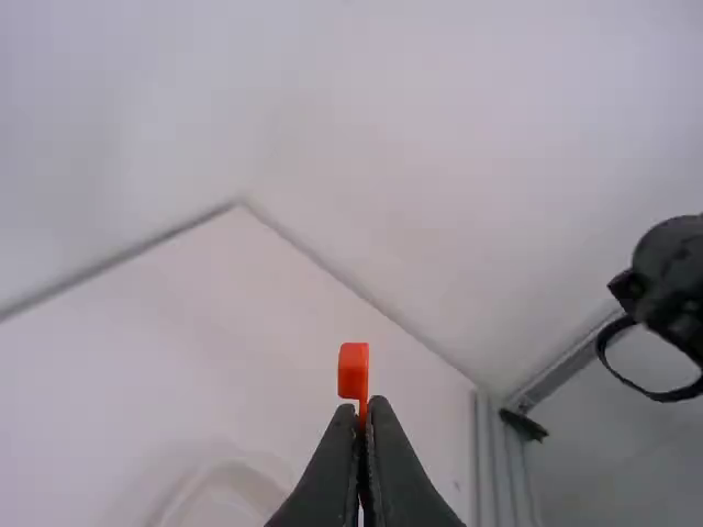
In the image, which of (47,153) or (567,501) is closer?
(47,153)

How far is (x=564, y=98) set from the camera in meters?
0.755

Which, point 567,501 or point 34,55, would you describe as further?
point 567,501

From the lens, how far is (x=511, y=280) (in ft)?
2.944

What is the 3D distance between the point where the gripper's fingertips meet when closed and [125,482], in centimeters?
44.2

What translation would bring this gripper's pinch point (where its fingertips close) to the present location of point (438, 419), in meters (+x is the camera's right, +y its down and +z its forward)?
(0.148, 0.256, 0.721)

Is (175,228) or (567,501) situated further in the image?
(567,501)

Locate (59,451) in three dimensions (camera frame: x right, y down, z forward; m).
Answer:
(-0.291, 0.178, 0.410)

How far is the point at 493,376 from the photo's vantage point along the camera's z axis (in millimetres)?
988

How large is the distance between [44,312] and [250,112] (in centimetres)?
44.5

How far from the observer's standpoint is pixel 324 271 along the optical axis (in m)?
0.981

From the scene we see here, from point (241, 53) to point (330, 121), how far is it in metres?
0.297

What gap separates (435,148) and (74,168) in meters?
0.610

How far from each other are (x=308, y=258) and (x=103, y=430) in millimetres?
586

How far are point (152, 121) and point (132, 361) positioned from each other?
29.5cm

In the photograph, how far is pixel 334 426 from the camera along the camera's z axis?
0.257ft

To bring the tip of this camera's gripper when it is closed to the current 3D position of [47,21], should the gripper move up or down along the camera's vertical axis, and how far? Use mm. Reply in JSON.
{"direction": "up", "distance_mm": 222}

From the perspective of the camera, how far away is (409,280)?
95.5cm

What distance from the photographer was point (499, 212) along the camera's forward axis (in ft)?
2.801

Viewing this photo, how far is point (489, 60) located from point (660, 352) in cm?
67.8

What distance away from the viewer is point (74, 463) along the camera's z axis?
41.0 cm

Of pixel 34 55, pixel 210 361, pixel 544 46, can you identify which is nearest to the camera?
pixel 34 55

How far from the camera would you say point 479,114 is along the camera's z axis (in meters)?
0.798

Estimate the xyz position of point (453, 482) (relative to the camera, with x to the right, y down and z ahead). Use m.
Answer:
(0.153, 0.358, 0.709)

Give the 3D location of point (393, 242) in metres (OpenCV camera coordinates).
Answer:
(0.071, -0.055, 0.932)

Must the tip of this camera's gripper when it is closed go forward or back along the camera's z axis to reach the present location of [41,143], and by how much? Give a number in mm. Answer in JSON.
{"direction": "forward", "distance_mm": 294}

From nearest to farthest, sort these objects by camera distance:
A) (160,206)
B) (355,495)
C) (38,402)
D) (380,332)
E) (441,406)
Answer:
1. (355,495)
2. (38,402)
3. (160,206)
4. (441,406)
5. (380,332)
